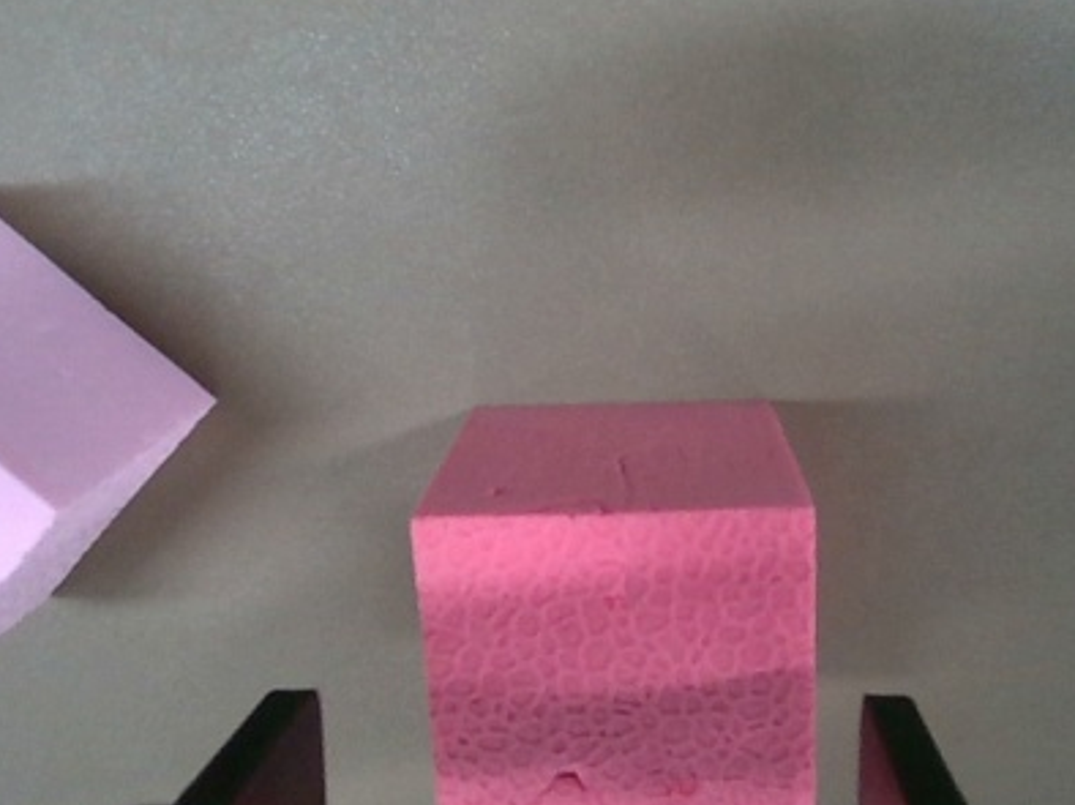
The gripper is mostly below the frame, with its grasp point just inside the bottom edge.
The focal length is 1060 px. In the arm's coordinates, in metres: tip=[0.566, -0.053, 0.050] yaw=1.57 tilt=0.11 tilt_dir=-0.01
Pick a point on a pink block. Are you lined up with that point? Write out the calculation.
Pink block: at (612, 552)
Going straight down, the gripper lands at: (588, 766)
Error right in the picture ≈ 0.004 m
Error up in the picture ≈ 0.036 m
Picture right, in the arm's axes = (cos(yaw), sin(yaw)) = (cos(1.57), sin(1.57)) = (0.001, 1.000)
Picture up, in the arm's axes = (-sin(yaw), cos(yaw)) = (-1.000, 0.001)
Move = error right × picture right + error up × picture up = 0.004 × (0.001, 1.000) + 0.036 × (-1.000, 0.001) = (-0.036, 0.004) m
Target = tip + move = (0.566, -0.053) + (-0.036, 0.004) = (0.530, -0.049) m
Distance to move = √((-0.036)² + 0.004²) = 0.036 m
Lined up (within 0.02 m)? 0.036 ≥ 0.02, so no
